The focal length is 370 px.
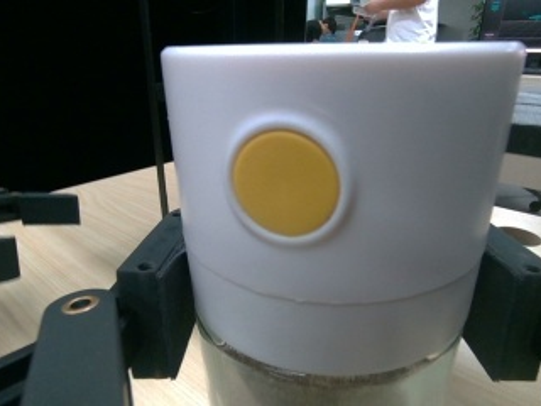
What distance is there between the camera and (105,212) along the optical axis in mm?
549

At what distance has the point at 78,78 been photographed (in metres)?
1.170

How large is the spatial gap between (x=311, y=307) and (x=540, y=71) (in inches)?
74.25

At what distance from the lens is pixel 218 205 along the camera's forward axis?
0.062m

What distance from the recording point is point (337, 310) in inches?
2.43

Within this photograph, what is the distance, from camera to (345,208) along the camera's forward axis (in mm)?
54

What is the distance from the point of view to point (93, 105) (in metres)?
1.219

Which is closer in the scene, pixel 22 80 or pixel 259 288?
pixel 259 288

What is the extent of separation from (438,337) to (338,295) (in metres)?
0.026

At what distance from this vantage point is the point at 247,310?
6.7 cm

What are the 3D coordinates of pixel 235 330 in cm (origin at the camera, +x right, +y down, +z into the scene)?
(-0.7, 2.5, 7.1)

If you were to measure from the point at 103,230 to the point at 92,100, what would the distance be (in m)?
0.881

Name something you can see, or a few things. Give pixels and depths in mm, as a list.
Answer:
- jar (333,220): 55 mm

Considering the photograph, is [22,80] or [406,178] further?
[22,80]

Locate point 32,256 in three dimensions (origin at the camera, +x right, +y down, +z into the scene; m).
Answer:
(-0.276, 0.062, 0.436)

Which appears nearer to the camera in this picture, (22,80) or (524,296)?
(524,296)

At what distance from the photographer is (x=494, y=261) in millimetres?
75
